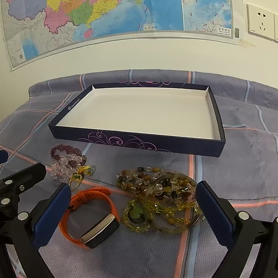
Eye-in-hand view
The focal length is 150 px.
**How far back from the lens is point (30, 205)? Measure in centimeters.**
Somewhere near 15.7 centimeters.

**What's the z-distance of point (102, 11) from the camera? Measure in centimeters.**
Around 31.2 centimeters.

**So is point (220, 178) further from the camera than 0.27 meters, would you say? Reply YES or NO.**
NO

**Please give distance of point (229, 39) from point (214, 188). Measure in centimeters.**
Looks like 36.5 centimeters.

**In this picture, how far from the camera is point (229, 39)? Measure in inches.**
Its depth is about 11.2 inches.

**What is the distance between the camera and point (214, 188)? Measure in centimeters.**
Roughly 16.2 centimeters.

